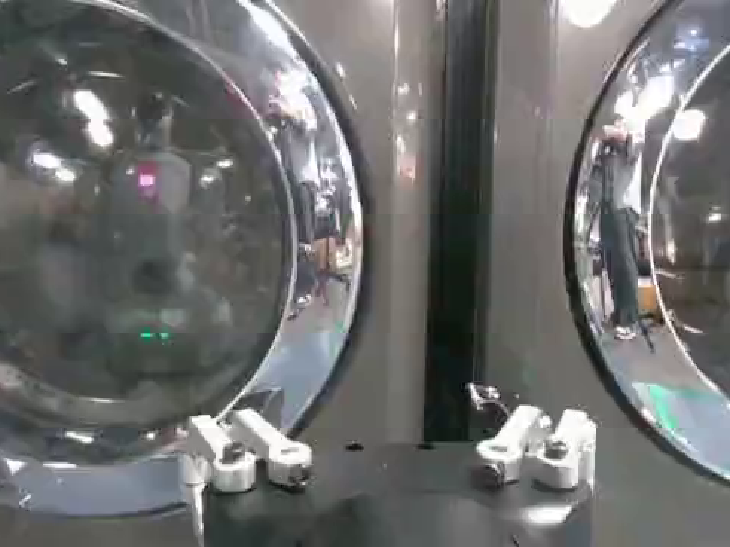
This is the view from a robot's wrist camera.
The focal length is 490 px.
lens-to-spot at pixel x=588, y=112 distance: 19.6 inches
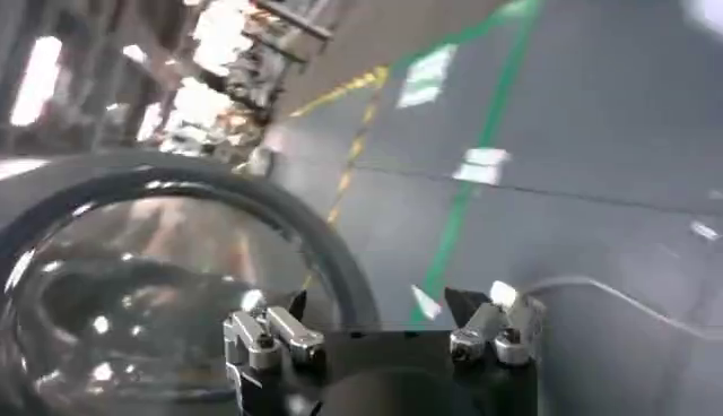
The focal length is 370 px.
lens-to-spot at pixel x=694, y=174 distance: 20.2 inches
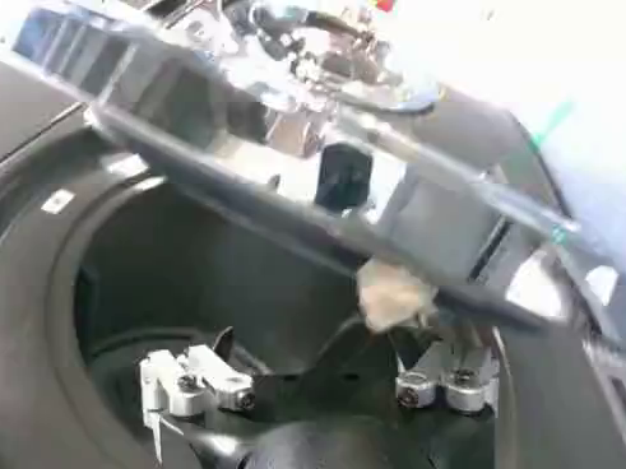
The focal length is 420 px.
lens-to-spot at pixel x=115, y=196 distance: 16.4 inches
